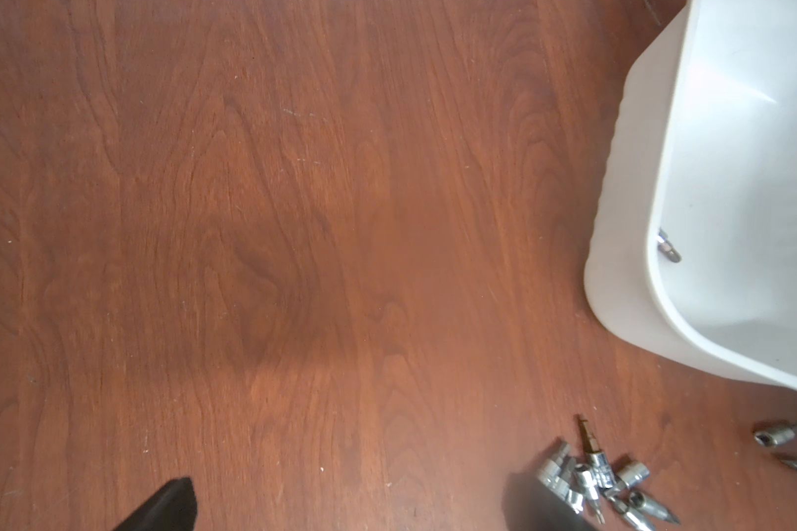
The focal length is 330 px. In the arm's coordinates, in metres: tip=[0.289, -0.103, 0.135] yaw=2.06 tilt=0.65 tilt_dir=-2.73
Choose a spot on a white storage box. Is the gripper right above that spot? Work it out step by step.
White storage box: at (721, 162)
Spot straight below the gripper: (343, 413)
Error right in the picture ≈ 0.298 m
Error up in the picture ≈ 0.176 m
Picture right, in the arm's axes = (cos(yaw), sin(yaw)) = (cos(2.06), sin(2.06)) = (-0.470, 0.883)
Picture up, in the arm's axes = (-sin(yaw), cos(yaw)) = (-0.883, -0.470)
Move = error right × picture right + error up × picture up = 0.298 × (-0.470, 0.883) + 0.176 × (-0.883, -0.470) = (-0.295, 0.180) m
New position = tip + move = (0.289, -0.103) + (-0.295, 0.180) = (-0.006, 0.077) m
Length of the move = √((-0.295)² + 0.180²) = 0.346 m
Lined up (within 0.02 m)? 0.346 ≥ 0.02, so no
